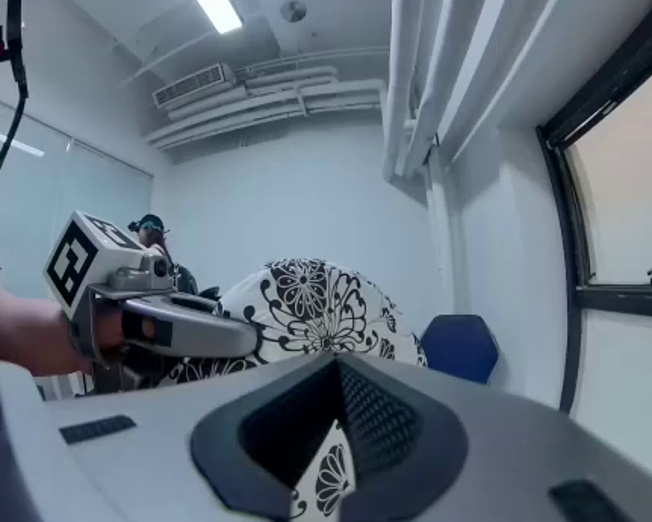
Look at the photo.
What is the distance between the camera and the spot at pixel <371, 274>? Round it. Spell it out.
two hundred fifteen centimetres
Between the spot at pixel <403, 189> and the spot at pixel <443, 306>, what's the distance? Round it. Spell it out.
one hundred twenty-two centimetres
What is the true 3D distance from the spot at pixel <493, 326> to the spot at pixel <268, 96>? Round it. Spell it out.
two hundred sixty-seven centimetres
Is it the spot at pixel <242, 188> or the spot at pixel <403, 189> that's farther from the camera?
the spot at pixel <242, 188>
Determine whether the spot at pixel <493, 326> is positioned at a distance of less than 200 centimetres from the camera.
yes
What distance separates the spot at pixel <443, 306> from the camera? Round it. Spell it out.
one hundred fifty centimetres
